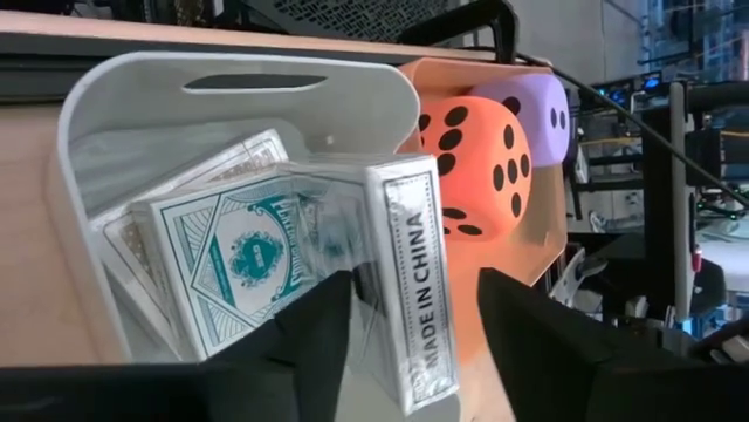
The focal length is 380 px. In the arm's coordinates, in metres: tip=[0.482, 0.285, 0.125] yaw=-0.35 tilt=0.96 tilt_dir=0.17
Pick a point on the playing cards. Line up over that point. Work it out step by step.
Playing cards: at (253, 264)
Where the gripper would land: (412, 280)
Gap right in the picture ≈ -0.003 m
Gap up in the picture ≈ 0.003 m
Picture right, in the arm's axes = (cos(yaw), sin(yaw)) = (cos(-0.35), sin(-0.35)) = (0.939, -0.343)
Picture up, in the arm's axes = (-sin(yaw), cos(yaw)) = (0.343, 0.939)
Move = gap right × picture right + gap up × picture up = -0.003 × (0.939, -0.343) + 0.003 × (0.343, 0.939) = (-0.002, 0.004) m
New position = tip + move = (0.482, 0.285) + (-0.002, 0.004) = (0.480, 0.289) m
Length of the move = √((-0.002)² + 0.004²) = 0.004 m
Lined up to begin with (within 0.02 m)? 0.004 < 0.02, so yes
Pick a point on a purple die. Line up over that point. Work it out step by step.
Purple die: at (538, 117)
Where the gripper would land: (412, 280)
Gap right in the picture ≈ 0.228 m
Gap up in the picture ≈ 0.113 m
Picture right, in the arm's axes = (cos(yaw), sin(yaw)) = (cos(-0.35), sin(-0.35)) = (0.939, -0.343)
Picture up, in the arm's axes = (-sin(yaw), cos(yaw)) = (0.343, 0.939)
Move = gap right × picture right + gap up × picture up = 0.228 × (0.939, -0.343) + 0.113 × (0.343, 0.939) = (0.253, 0.028) m
New position = tip + move = (0.482, 0.285) + (0.253, 0.028) = (0.735, 0.313) m
Length of the move = √(0.253² + 0.028²) = 0.255 m
Lined up to begin with (within 0.02 m)? 0.255 ≥ 0.02, so no
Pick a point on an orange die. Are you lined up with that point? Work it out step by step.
Orange die: at (475, 164)
Where the gripper would land: (412, 280)
Gap right in the picture ≈ 0.121 m
Gap up in the picture ≈ 0.058 m
Picture right, in the arm's axes = (cos(yaw), sin(yaw)) = (cos(-0.35), sin(-0.35)) = (0.939, -0.343)
Picture up, in the arm's axes = (-sin(yaw), cos(yaw)) = (0.343, 0.939)
Move = gap right × picture right + gap up × picture up = 0.121 × (0.939, -0.343) + 0.058 × (0.343, 0.939) = (0.134, 0.013) m
New position = tip + move = (0.482, 0.285) + (0.134, 0.013) = (0.616, 0.298) m
Length of the move = √(0.134² + 0.013²) = 0.135 m
Lined up (within 0.02 m)? 0.135 ≥ 0.02, so no
